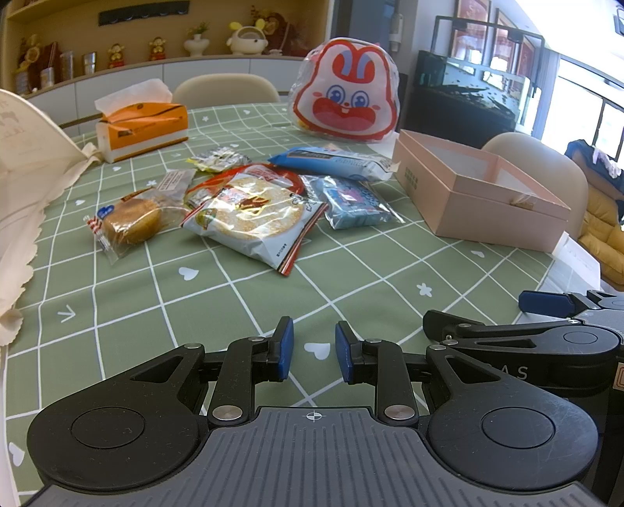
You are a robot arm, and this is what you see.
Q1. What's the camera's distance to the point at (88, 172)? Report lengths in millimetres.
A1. Roughly 337 mm

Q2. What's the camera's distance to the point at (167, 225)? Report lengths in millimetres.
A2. Roughly 247 mm

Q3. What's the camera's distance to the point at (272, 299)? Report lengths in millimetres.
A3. Roughly 189 mm

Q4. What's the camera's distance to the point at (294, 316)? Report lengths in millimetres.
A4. Roughly 179 mm

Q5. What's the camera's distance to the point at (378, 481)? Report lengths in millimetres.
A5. Roughly 40 mm

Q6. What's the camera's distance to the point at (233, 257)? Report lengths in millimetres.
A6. Roughly 218 mm

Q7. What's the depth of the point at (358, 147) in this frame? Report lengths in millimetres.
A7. Roughly 506 mm

